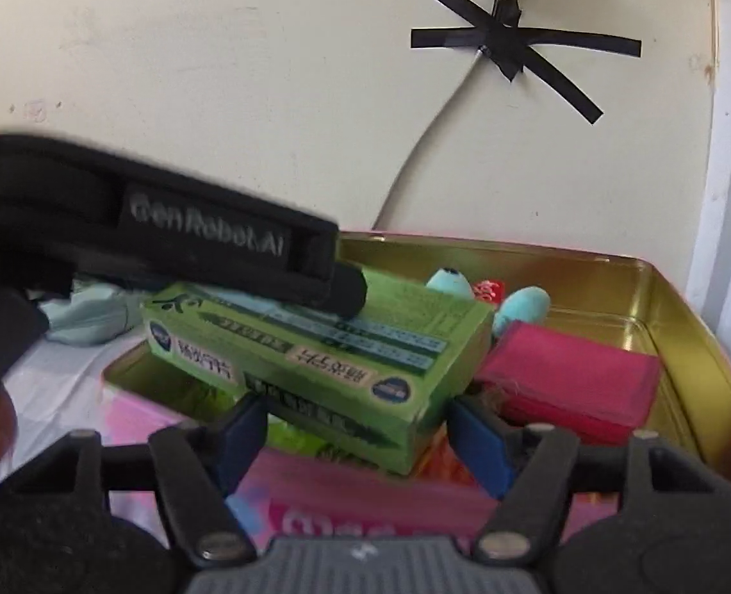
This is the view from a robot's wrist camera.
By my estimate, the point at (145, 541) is 5 centimetres from the camera.
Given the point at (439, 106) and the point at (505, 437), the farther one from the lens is the point at (439, 106).
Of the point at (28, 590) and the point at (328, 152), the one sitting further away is the point at (328, 152).
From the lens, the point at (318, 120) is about 41 centimetres away.
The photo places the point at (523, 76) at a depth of 39 centimetres.
